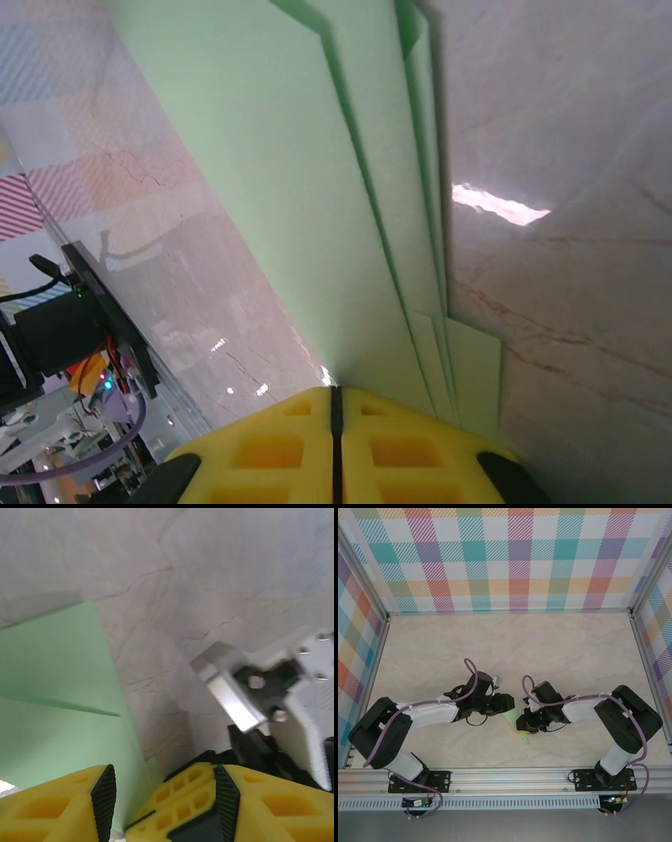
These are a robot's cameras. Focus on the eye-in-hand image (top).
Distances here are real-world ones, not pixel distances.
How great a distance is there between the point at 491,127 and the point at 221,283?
102 millimetres

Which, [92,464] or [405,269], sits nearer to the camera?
[405,269]

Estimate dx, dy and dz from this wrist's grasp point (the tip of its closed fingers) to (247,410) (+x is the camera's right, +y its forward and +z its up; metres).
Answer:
(-0.036, 0.075, -0.029)

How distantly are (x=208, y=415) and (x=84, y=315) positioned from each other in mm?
191

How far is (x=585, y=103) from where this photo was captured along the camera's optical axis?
3.8 centimetres

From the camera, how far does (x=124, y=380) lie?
360 millimetres

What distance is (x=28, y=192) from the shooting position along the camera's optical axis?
57.0cm

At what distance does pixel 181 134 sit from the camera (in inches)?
4.07

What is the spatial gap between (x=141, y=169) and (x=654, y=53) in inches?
5.80

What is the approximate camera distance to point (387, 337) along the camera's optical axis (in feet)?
0.236

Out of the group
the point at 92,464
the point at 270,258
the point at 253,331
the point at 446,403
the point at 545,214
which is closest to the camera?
the point at 545,214

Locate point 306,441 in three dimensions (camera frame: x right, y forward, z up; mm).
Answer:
(-4, 67, -31)

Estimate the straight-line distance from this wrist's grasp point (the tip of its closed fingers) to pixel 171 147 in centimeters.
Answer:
8.4

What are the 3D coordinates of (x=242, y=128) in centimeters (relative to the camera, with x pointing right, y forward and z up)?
(-1.7, 7.8, 2.4)

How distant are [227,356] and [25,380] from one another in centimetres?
26.7

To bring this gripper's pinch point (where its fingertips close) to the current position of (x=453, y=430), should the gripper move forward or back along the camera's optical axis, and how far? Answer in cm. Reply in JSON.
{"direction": "back", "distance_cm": 2.4}

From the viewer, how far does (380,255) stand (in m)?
0.064

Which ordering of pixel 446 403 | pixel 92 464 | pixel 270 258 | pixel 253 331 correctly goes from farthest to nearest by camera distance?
pixel 92 464 → pixel 253 331 → pixel 270 258 → pixel 446 403

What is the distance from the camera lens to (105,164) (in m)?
0.183

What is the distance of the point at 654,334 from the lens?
0.041 metres

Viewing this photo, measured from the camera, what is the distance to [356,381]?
87 mm

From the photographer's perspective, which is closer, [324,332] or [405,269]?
[405,269]

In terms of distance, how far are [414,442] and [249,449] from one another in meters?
0.027

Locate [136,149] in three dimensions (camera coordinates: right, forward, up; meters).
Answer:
(-0.067, 0.141, 0.036)

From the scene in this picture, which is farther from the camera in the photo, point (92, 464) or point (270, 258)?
point (92, 464)

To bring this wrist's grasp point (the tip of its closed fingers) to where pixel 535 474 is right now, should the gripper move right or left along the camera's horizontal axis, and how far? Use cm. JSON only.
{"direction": "right", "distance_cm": 2.9}
